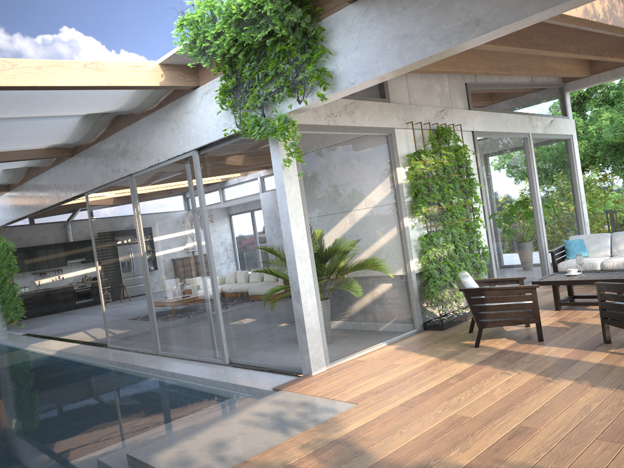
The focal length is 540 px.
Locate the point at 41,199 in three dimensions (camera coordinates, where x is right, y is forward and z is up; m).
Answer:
(-5.52, 11.04, 0.70)

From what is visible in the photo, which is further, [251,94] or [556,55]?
[556,55]

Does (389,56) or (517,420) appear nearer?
(517,420)

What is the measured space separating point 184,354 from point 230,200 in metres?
2.46

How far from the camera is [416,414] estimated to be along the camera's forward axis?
4103 mm

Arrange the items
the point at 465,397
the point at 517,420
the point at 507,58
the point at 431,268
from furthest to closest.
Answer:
the point at 507,58
the point at 431,268
the point at 465,397
the point at 517,420

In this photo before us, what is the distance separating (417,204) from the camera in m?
7.00

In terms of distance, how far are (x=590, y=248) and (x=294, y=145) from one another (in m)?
6.04

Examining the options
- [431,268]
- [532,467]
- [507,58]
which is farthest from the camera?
[507,58]

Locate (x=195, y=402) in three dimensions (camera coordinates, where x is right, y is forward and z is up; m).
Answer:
(-1.21, 5.58, -1.74)

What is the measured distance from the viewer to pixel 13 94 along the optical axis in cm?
582

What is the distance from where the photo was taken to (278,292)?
6.02 m

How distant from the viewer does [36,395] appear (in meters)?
6.93

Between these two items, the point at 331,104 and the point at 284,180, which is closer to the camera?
the point at 284,180

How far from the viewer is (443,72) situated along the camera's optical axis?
23.3ft

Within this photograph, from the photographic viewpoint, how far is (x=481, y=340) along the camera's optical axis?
6.04 m

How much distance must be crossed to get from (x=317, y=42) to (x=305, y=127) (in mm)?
1116

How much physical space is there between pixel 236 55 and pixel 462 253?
4.06 metres

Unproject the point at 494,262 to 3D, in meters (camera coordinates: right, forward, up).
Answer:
(2.85, 8.43, -0.45)

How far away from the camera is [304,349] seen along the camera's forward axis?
5.67 metres

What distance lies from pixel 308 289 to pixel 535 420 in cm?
264

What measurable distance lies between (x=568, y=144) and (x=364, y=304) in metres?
7.06

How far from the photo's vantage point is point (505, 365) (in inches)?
197
